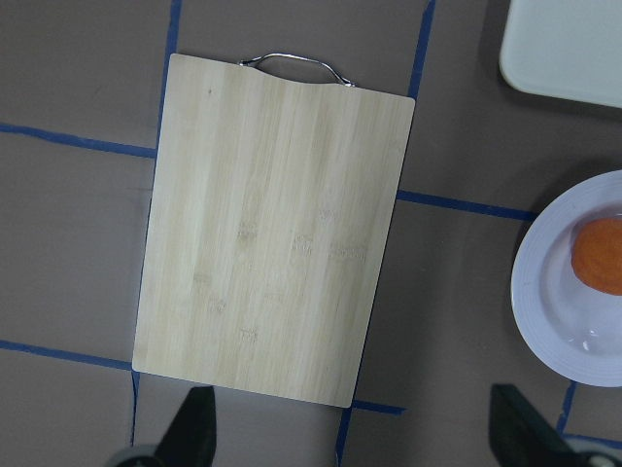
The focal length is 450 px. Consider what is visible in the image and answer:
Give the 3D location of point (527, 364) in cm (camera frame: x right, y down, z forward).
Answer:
(23.5, 14.2, 49.6)

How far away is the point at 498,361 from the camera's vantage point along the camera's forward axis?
496 millimetres

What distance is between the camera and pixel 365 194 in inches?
17.90

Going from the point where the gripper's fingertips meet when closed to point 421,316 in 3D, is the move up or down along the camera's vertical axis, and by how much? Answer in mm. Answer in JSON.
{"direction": "down", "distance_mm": 30}

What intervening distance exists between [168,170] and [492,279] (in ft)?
1.17

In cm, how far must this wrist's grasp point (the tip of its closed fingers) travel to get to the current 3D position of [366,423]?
38.5

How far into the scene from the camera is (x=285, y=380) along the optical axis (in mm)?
490

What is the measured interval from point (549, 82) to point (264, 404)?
0.45 metres

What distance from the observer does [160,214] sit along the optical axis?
1.514 ft

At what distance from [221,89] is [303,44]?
92 mm

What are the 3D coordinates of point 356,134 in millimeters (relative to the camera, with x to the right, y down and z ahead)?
(42, -99, 445)

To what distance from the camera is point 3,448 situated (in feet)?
1.71

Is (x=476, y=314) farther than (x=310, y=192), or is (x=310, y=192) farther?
(x=476, y=314)

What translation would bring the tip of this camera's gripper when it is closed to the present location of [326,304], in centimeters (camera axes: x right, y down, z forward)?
(0.1, 1.5, 31.5)

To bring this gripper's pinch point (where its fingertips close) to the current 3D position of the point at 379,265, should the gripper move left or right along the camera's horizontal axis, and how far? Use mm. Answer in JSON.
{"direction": "right", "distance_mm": 56}

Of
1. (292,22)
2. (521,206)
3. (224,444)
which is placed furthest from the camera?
(224,444)

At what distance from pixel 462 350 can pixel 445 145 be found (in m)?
0.22

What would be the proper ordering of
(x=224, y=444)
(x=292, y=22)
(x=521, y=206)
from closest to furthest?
(x=292, y=22) → (x=521, y=206) → (x=224, y=444)

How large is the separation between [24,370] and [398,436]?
1.406ft

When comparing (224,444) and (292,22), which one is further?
(224,444)

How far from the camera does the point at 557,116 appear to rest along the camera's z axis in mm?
448

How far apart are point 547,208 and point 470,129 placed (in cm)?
10.6

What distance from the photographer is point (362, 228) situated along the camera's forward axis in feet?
1.51

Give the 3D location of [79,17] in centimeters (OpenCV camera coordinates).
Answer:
(-22.8, -21.3, 43.8)

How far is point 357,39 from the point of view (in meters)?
0.44

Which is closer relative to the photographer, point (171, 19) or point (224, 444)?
point (171, 19)

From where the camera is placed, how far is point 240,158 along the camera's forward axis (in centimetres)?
45.0
